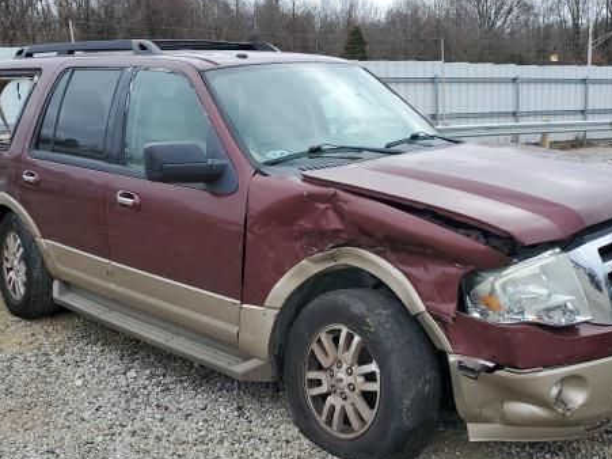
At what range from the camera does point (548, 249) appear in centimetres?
284

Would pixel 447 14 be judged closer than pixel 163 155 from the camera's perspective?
No

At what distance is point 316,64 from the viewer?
4.60m

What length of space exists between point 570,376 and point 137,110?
2.87 meters

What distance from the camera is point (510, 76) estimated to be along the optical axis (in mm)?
19538

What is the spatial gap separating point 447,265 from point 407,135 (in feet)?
5.29

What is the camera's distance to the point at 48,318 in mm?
5614

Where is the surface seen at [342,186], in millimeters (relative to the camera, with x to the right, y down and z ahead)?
(165, -191, 3244)

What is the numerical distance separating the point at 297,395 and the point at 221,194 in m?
1.08

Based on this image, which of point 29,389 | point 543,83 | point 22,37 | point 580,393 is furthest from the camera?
point 22,37

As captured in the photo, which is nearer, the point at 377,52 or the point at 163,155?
the point at 163,155

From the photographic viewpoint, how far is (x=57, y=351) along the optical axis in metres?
4.98

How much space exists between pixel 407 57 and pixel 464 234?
29.6m

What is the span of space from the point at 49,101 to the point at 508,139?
14.7m

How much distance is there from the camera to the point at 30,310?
5.45m

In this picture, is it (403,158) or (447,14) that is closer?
(403,158)

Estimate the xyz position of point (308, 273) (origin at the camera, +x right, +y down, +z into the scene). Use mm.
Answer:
(13, 207, 3376)

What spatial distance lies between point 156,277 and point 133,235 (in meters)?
0.30

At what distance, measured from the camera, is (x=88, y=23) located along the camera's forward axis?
1072 inches

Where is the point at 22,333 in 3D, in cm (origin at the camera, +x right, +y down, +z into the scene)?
(-209, 77, 534)

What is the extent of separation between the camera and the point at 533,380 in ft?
9.06

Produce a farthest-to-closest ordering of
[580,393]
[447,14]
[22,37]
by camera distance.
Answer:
[447,14] > [22,37] > [580,393]

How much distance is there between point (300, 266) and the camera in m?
3.38
